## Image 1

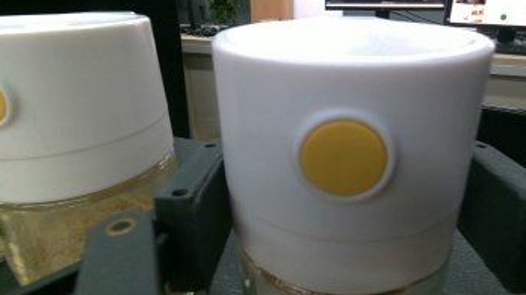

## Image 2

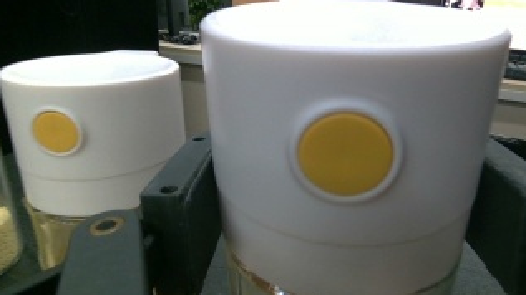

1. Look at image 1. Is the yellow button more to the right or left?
right
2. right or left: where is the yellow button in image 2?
right
